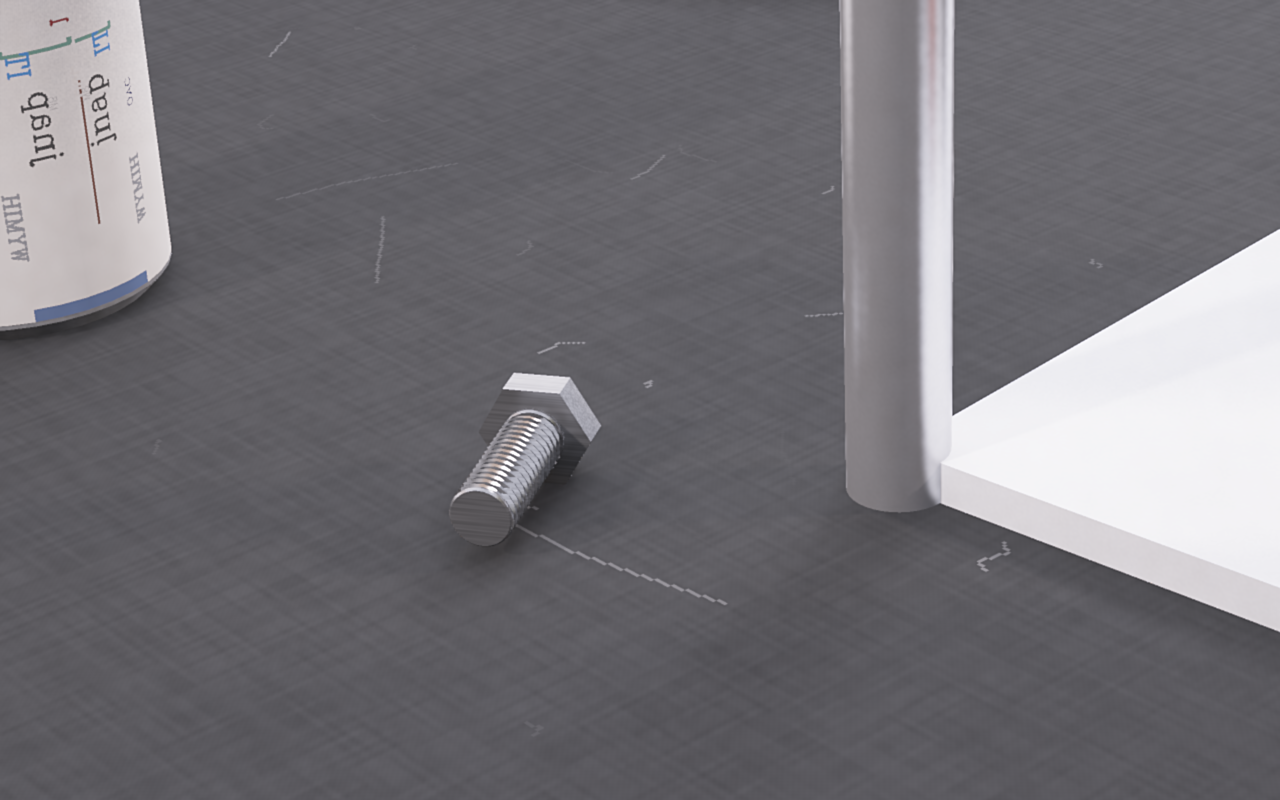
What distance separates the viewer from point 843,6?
1.491 feet

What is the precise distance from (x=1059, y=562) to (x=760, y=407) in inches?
3.17

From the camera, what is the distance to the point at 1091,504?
0.47 m

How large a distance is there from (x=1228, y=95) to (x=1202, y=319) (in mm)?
150

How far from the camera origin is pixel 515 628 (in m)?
0.46

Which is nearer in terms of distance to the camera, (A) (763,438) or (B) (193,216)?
(A) (763,438)

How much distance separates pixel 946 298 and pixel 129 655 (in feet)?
0.50

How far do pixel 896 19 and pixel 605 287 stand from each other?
14.9 cm

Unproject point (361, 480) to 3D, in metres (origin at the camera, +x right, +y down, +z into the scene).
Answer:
(-0.052, 0.015, 0.510)

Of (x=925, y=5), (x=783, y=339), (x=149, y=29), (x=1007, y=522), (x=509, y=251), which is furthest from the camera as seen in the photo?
(x=149, y=29)

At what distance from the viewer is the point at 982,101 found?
2.213ft

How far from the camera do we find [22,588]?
0.48 meters

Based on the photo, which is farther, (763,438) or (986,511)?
(763,438)

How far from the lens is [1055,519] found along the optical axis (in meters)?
0.47

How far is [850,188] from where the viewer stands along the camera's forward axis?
1.533 feet

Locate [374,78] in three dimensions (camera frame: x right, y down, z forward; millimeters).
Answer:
(-69, -83, 710)

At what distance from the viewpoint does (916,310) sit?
0.47 metres

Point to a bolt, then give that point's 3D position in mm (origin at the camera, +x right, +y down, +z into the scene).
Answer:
(522,454), at (-21, 10, 485)
